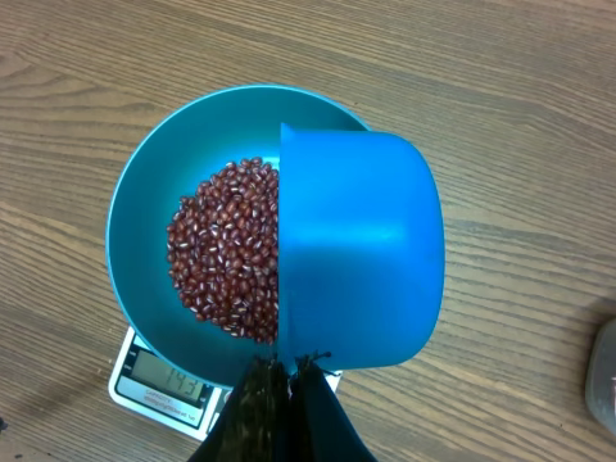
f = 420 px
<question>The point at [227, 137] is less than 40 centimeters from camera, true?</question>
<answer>yes</answer>
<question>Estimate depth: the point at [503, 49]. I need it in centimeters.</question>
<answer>~35.0 centimeters</answer>
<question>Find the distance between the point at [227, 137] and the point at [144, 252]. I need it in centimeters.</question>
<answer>~9.1 centimeters</answer>
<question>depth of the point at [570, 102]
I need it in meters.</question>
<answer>~0.342 meters</answer>
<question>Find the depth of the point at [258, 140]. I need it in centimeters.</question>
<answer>~28.2 centimeters</answer>
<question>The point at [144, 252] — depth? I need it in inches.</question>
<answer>~9.9 inches</answer>
